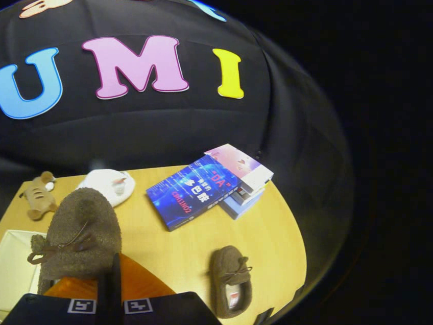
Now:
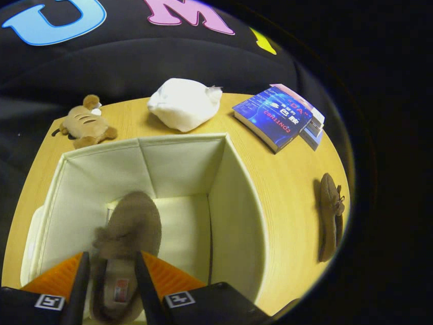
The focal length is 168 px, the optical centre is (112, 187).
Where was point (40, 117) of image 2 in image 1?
[15, 175]
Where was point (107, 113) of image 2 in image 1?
[57, 187]
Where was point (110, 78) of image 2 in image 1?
[65, 154]
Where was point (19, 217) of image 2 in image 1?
out of view
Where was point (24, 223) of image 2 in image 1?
out of view
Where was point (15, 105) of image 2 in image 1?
out of view
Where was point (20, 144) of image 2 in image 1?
out of view
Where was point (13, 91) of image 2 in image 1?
out of view
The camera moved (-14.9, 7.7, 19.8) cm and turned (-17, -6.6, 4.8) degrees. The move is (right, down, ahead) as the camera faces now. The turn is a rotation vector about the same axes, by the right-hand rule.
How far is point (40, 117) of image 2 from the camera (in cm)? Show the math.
In image 1: (15, 175)
Lens distortion: too large to triangulate
Estimated depth: about 65.6 cm
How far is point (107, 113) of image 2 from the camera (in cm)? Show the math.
In image 1: (57, 187)
Lens distortion: too large to triangulate
Estimated depth: about 50.1 cm
